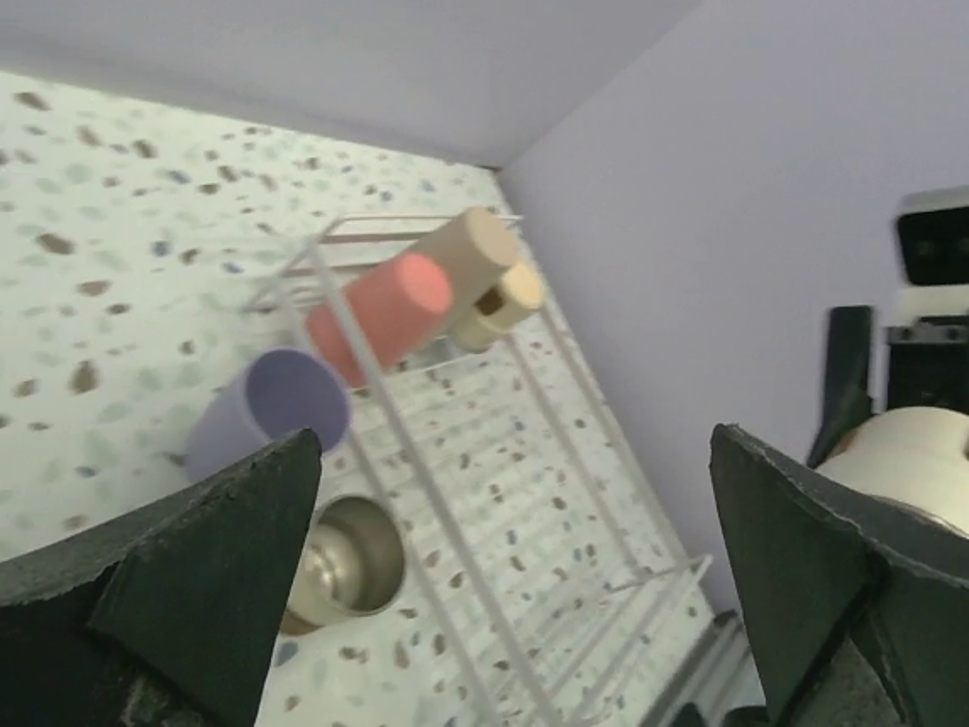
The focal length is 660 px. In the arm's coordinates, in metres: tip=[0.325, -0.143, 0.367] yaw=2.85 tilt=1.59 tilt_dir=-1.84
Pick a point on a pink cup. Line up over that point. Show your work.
Pink cup: pixel (400, 302)
Going straight down, the gripper lands at: (30, 720)
Gap right in the image ≈ 0.077 m
Gap up in the image ≈ 0.254 m
Image right, in the arm's axes = (cos(yaw), sin(yaw)) = (cos(2.85), sin(2.85)) = (-0.958, 0.287)
Image up, in the arm's axes = (-sin(yaw), cos(yaw)) = (-0.287, -0.958)
Move = gap right × image right + gap up × image up = 0.077 × (-0.958, 0.287) + 0.254 × (-0.287, -0.958) = (-0.147, -0.221) m
Target = tip + move = (0.325, -0.143) + (-0.147, -0.221) = (0.178, -0.364) m
Distance to move = √((-0.147)² + (-0.221)²) = 0.265 m
Lined up to begin with (within 0.02 m)? 0.265 ≥ 0.02, so no
